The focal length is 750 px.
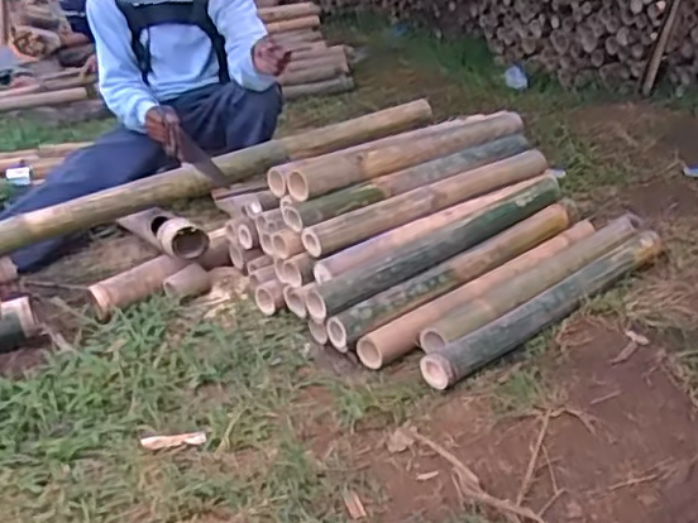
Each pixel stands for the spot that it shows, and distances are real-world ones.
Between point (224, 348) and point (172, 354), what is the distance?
0.108 m

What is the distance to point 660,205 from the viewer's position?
2.132m

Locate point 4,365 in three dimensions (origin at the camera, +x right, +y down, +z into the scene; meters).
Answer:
(-0.714, 0.218, 1.616)

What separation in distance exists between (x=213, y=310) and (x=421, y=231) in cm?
53.0

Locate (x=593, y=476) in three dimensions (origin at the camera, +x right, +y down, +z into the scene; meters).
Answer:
(0.366, 0.323, 1.089)

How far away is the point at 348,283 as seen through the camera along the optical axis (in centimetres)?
142.5

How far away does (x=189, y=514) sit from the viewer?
1.141 meters

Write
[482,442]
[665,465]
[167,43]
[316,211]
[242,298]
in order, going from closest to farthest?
[665,465] → [482,442] → [316,211] → [242,298] → [167,43]

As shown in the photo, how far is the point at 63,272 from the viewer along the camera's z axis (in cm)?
213.2

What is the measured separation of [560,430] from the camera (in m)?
1.167

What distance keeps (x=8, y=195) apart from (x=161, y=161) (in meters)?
0.577

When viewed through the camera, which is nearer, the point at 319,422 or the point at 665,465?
the point at 665,465

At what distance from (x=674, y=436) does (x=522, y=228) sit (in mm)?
670

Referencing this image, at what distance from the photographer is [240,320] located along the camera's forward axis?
1.710 m

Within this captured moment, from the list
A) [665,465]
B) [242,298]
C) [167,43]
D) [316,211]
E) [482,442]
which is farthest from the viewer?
[167,43]

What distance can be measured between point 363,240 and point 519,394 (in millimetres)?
513

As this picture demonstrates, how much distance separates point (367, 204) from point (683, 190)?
3.709 feet

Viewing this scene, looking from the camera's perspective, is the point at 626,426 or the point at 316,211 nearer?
the point at 626,426

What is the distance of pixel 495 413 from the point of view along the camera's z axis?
4.019ft

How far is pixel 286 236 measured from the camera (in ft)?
5.304

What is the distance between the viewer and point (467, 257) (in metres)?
1.580

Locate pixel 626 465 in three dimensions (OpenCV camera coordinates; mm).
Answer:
(420, 309, 1097)

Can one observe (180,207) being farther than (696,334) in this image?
Yes
